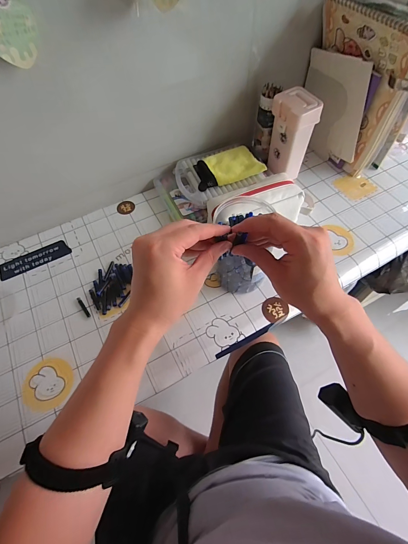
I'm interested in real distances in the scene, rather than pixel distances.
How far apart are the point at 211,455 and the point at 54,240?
0.54 metres

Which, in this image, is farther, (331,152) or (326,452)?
(326,452)

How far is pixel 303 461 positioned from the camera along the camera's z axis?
0.51m

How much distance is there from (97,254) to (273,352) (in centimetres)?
49.4

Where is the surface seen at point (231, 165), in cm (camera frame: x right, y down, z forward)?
(5.9, -22.6, 60.0)

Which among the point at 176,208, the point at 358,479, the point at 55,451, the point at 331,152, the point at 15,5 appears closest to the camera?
the point at 55,451

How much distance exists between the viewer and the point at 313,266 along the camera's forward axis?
0.29 meters

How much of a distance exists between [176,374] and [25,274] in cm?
36.6

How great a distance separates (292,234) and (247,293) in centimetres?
24.8

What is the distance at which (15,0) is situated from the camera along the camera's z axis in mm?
351

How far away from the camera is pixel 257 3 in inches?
19.24

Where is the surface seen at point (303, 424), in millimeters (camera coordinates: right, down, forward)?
(211, 326, 601)

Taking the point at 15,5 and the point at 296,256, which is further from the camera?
the point at 15,5

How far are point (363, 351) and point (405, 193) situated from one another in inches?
20.39

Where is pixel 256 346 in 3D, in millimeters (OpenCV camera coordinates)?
(140, 201, 759)

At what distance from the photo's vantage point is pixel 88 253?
585 millimetres

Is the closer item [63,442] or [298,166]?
[63,442]

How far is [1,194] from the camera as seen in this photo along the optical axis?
563 millimetres

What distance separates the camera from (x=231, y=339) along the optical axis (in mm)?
484

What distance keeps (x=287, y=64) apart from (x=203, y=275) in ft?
1.91

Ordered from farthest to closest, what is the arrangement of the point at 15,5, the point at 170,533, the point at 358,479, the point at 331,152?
the point at 358,479 > the point at 331,152 > the point at 170,533 > the point at 15,5

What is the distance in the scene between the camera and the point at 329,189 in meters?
0.66

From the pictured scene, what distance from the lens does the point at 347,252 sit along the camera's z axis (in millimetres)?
569
